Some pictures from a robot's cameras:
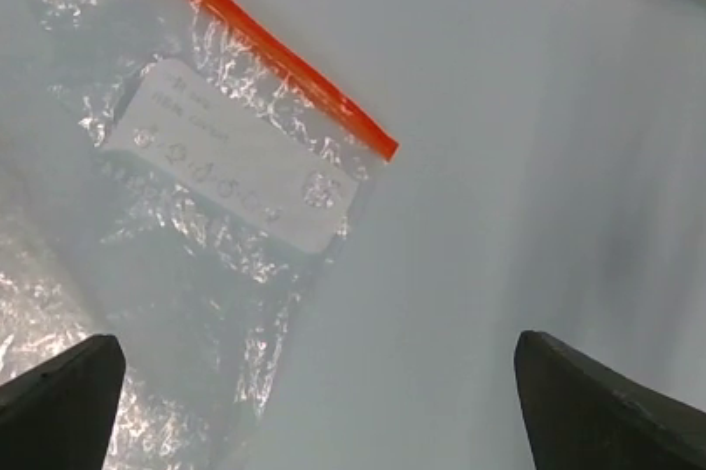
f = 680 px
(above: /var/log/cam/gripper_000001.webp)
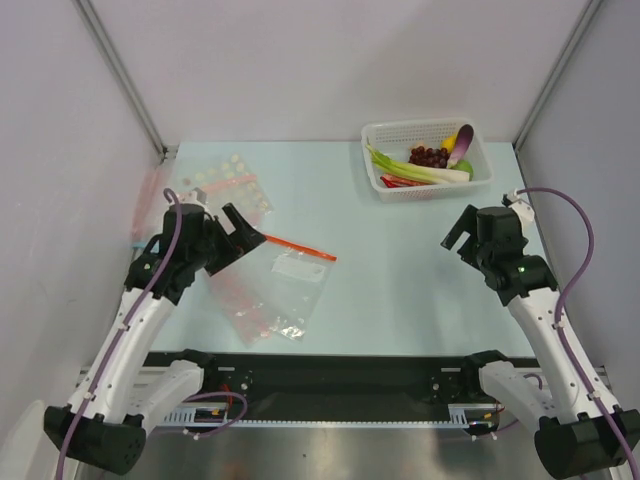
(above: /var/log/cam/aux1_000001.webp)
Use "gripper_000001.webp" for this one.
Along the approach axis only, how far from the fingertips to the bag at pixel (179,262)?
14.1 cm.
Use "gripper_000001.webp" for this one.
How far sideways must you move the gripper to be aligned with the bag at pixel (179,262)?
Left 7.1 cm.
